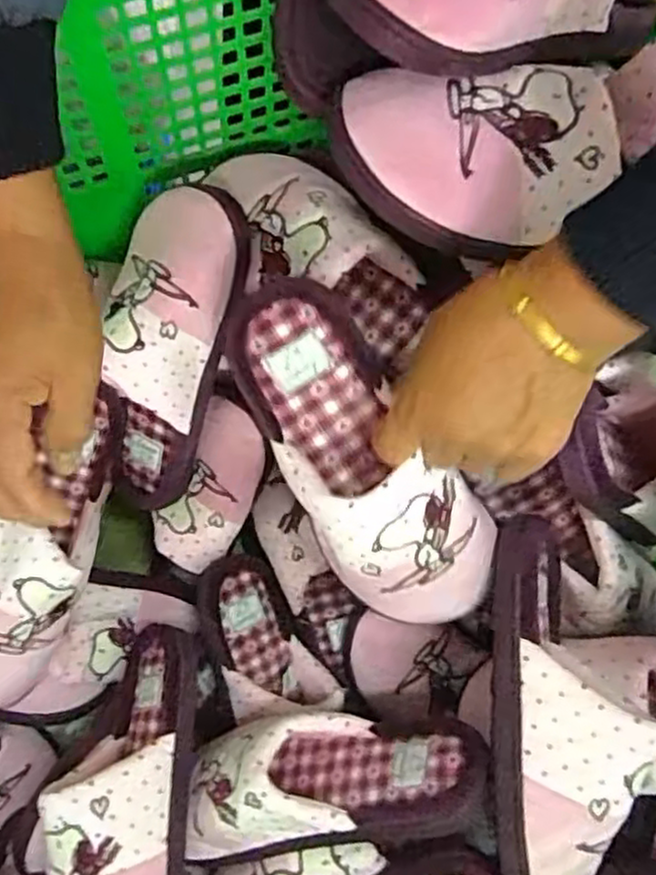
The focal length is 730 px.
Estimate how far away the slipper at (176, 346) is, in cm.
52.5
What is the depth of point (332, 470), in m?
0.397
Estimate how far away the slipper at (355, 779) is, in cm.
47.6
